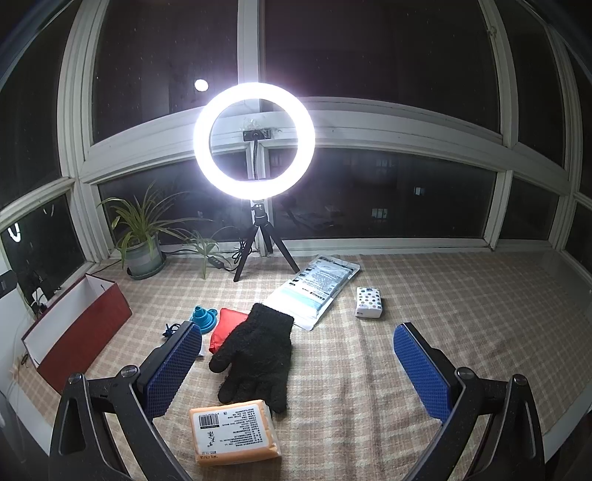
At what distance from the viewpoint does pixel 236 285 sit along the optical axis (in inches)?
22.20

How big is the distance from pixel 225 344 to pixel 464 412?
0.354 meters

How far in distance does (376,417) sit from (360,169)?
0.598 metres

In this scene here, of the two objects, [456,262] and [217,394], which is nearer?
[217,394]

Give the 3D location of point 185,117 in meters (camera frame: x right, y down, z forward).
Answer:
(-0.295, -0.369, 0.472)

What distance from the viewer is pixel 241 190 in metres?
0.475

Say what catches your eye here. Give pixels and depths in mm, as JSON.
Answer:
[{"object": "orange tissue pack", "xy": [232, 431], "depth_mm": 214}]

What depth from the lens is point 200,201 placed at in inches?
25.37

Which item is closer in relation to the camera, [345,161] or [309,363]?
[309,363]

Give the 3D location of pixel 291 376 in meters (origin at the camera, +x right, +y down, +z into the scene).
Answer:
(-0.009, 0.196, 0.338)

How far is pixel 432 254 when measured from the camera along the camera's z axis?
2.171 ft

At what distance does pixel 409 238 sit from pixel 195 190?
70.9 centimetres

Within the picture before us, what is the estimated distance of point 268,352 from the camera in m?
0.343

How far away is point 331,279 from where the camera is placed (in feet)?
1.763

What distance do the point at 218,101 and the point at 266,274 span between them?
0.434 m

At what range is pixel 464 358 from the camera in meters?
0.317

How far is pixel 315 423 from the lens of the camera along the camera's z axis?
0.262m

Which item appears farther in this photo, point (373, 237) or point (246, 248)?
point (373, 237)
